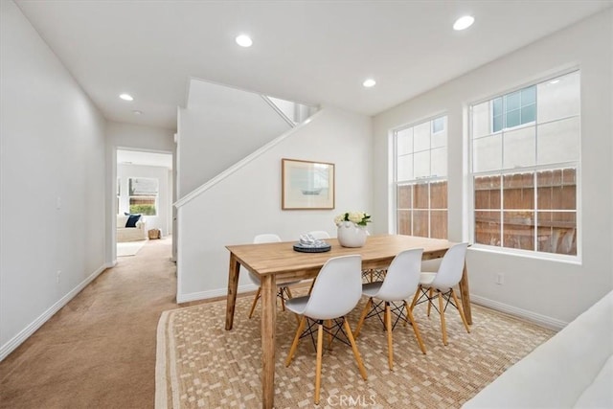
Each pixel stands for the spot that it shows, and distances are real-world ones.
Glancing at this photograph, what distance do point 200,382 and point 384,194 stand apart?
357cm

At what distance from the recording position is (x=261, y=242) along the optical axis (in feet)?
8.94

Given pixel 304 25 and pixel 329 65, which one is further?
pixel 329 65

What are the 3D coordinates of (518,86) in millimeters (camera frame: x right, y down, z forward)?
(2211, -1228, 2648)

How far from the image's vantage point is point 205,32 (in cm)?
230

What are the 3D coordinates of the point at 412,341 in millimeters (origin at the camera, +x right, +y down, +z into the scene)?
(869, 1124, 2086)

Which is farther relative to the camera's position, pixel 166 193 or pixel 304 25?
pixel 166 193

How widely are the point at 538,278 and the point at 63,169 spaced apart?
5036 mm

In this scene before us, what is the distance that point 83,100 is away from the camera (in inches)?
136

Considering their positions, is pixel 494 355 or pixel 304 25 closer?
pixel 494 355

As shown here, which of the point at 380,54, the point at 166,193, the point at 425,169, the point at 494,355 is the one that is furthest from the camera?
the point at 166,193

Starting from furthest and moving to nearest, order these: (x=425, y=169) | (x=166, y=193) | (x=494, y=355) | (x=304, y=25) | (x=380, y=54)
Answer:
1. (x=166, y=193)
2. (x=425, y=169)
3. (x=380, y=54)
4. (x=304, y=25)
5. (x=494, y=355)

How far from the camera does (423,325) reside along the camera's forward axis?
2375 mm

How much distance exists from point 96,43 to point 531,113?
4383 millimetres

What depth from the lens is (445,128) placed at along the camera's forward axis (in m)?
3.40

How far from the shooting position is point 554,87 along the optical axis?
246cm

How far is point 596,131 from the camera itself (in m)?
2.13

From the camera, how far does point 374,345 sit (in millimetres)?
2023

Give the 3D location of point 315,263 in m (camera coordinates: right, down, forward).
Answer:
(0.06, 0.39, 1.66)

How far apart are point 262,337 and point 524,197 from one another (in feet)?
9.60

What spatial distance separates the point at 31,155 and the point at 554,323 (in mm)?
4853

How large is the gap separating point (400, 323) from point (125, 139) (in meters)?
5.43

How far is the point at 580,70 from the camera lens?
2217mm
